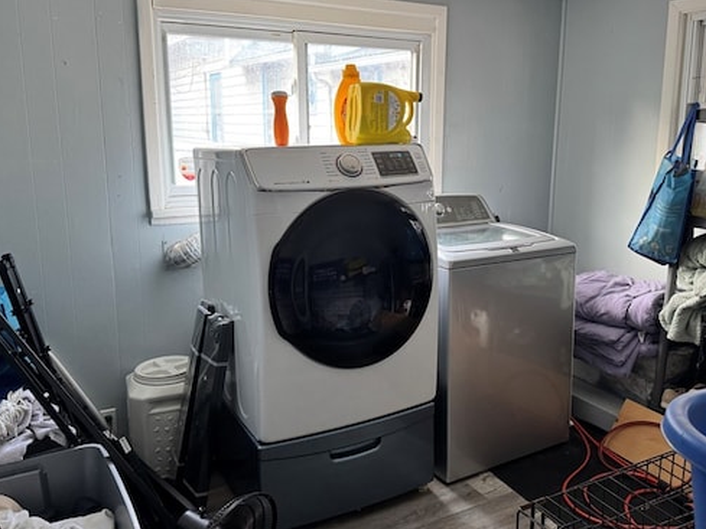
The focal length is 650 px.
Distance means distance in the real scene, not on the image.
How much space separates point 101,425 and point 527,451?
161 centimetres

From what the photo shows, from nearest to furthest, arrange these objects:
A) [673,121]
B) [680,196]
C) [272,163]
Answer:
[272,163] → [680,196] → [673,121]

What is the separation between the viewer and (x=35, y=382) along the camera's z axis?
5.76 feet

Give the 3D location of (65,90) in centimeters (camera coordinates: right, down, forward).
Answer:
(-100, -61, 232)

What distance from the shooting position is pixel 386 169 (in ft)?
6.80

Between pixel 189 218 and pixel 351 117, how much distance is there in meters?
0.80

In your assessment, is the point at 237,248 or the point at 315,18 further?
the point at 315,18

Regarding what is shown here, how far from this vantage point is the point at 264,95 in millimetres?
2740

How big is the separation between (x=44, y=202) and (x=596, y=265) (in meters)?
2.55

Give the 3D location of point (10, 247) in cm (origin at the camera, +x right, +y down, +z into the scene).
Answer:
(-119, -6, 232)

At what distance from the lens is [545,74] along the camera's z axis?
331 cm

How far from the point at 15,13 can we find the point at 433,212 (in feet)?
5.03

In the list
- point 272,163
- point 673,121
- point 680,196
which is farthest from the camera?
point 673,121

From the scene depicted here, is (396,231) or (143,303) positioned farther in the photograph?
(143,303)

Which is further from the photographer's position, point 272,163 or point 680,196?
point 680,196

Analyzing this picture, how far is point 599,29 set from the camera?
10.2 feet

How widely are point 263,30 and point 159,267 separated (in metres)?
1.04

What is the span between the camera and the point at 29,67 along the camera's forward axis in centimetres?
225

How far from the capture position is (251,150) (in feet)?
6.35

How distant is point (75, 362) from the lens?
98.0 inches

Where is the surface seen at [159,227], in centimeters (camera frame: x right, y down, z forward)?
(-75, -15, 256)

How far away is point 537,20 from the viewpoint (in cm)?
323

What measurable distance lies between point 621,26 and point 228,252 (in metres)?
2.18
